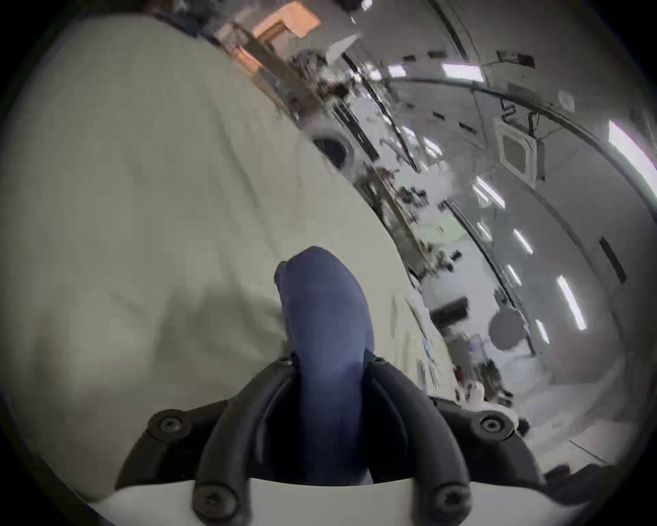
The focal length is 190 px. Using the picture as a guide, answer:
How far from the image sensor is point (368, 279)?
0.552 meters

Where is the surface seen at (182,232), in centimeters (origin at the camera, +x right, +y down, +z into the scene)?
(-14.6, -3.1, 15.8)

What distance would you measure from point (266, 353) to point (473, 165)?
8.236m

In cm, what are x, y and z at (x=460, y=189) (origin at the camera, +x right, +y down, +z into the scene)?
(503.7, -285.3, 603.0)

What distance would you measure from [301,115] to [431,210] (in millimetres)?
6985

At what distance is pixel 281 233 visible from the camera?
0.305m

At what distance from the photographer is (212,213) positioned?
0.200 m

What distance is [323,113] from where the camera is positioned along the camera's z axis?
3.742 feet

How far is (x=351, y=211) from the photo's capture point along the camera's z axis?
2.494ft

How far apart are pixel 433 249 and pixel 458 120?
636.5cm

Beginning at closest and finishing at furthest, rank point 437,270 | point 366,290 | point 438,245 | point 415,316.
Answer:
point 366,290 → point 415,316 → point 437,270 → point 438,245

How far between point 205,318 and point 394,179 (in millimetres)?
7632

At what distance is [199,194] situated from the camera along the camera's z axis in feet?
0.624

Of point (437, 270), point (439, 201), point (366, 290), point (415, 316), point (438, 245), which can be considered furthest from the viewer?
point (439, 201)

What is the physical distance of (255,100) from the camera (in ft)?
1.539

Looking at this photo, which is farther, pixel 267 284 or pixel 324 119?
pixel 324 119

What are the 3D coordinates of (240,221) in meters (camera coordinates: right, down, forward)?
(-0.116, -0.056, 0.236)

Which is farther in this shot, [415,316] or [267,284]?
[415,316]

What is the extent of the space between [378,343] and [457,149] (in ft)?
27.318

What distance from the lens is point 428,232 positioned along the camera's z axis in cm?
521.4

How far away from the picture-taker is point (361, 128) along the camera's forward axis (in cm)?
126.7

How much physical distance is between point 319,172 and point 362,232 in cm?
27.6

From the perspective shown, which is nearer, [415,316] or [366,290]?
[366,290]
